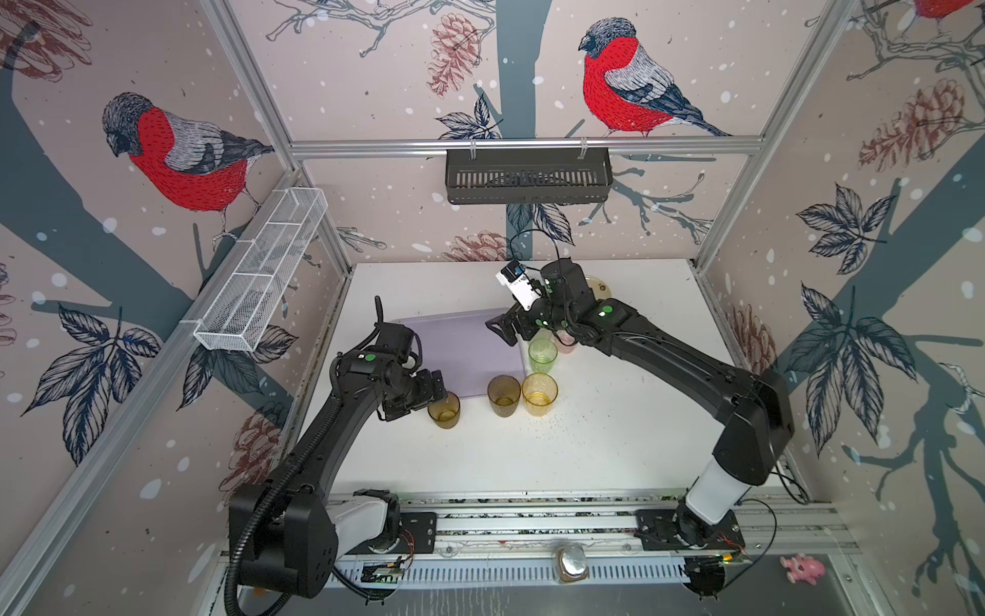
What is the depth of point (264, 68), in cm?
81.3
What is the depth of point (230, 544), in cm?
39.7
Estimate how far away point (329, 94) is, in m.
0.862
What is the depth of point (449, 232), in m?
1.180
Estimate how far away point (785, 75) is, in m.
0.838
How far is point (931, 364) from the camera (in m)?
0.576
